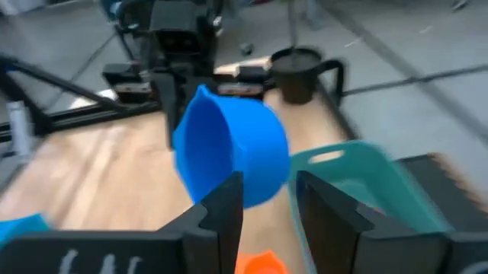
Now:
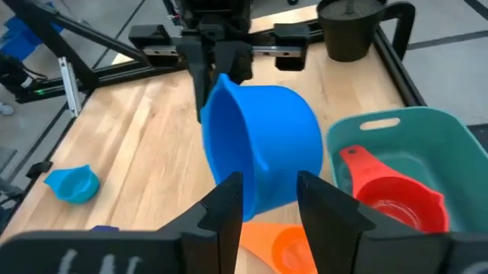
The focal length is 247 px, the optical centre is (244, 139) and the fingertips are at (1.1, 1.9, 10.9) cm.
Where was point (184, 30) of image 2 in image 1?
[154, 70]
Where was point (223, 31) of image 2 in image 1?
[192, 69]
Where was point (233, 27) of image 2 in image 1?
[201, 67]
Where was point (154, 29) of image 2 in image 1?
[127, 67]
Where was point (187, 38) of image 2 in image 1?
[158, 75]
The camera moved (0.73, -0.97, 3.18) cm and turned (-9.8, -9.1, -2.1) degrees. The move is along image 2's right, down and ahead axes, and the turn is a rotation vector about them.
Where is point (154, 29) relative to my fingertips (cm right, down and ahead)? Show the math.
Same point in image 1: (127, 67)
Lens distortion: small
With the camera's turn undone = (127, 67) rotated by (9.8, 9.1, 2.1) degrees = (170, 21)
Disparity in x = 170 - 154 = 16 px
Pixels from centre = 170 - 244 = -74 px
Depth = (focal length × move right - pixels from centre × move ahead) / disparity = (247 × 0.73 - (-74) × 3.18) / 16 = (180.31 - (-235.32)) / 16 = 415.63 / 16 = 26.0 cm
Right of the camera ≈ -9.6 cm
Down from the camera ≈ -11.6 cm
From the fingertips = (right, down, depth) - fingertips = (-9.6, -11.6, 26.0) - (1.1, 1.9, 10.9) = (-10.7, -13.5, 15.1) cm
Between the fingers? no
